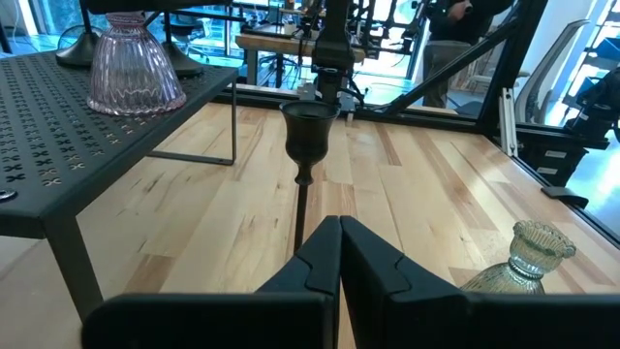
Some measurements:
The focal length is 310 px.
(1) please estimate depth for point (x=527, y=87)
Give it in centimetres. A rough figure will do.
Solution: 200 cm.
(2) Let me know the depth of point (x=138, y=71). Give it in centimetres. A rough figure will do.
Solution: 22 cm.
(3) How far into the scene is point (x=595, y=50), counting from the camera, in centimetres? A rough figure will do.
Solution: 301 cm.
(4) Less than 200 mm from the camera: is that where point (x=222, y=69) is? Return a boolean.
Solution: False
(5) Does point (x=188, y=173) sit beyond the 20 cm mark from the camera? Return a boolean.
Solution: True
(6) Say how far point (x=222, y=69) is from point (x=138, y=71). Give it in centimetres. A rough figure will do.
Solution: 19 cm.
